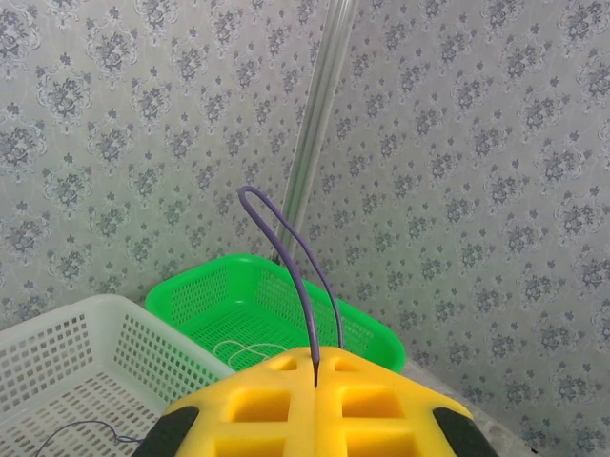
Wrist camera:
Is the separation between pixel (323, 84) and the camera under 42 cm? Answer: no
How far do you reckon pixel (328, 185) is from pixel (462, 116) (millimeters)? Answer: Just about 326 mm.
